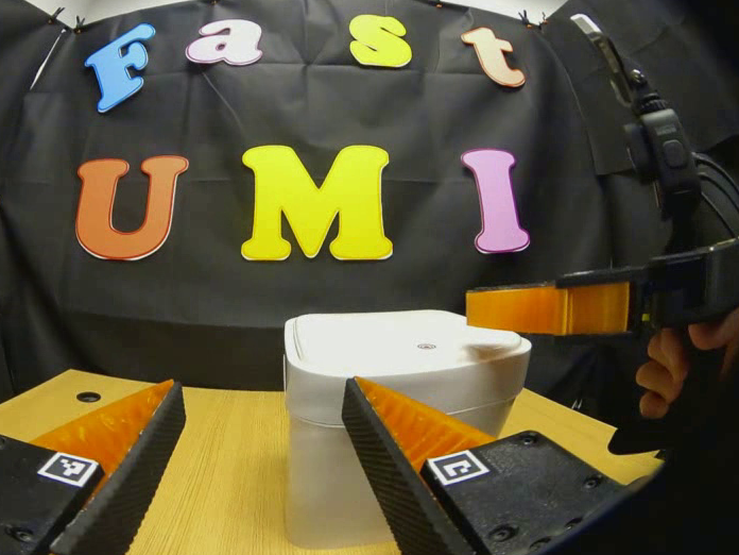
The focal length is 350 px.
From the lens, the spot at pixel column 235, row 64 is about 0.674m away.
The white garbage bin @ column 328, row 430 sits 0.202m from the camera.
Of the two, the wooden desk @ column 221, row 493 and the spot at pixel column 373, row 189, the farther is the spot at pixel column 373, row 189.
